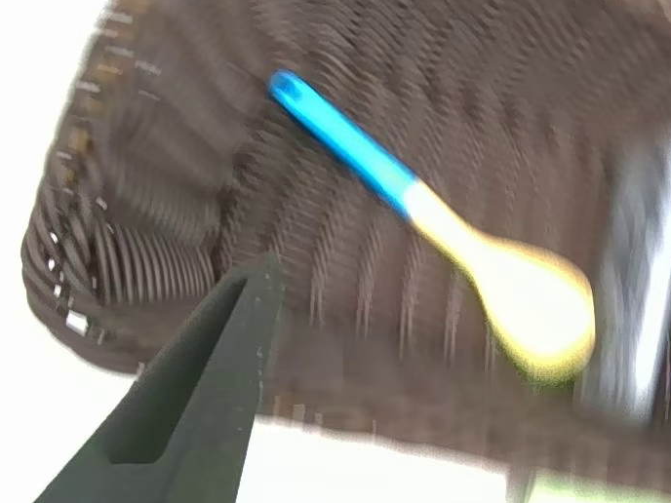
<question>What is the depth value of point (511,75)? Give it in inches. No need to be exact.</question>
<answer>12 inches</answer>
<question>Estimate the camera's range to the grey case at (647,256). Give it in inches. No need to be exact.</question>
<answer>11 inches</answer>
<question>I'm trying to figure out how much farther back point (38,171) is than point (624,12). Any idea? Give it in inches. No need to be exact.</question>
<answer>2 inches</answer>
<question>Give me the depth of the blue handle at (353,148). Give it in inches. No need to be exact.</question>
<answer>12 inches</answer>
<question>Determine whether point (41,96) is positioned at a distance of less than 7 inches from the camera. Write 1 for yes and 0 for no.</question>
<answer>0</answer>
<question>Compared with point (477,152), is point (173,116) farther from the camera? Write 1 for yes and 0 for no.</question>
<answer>0</answer>
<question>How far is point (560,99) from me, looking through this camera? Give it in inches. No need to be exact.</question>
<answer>12 inches</answer>
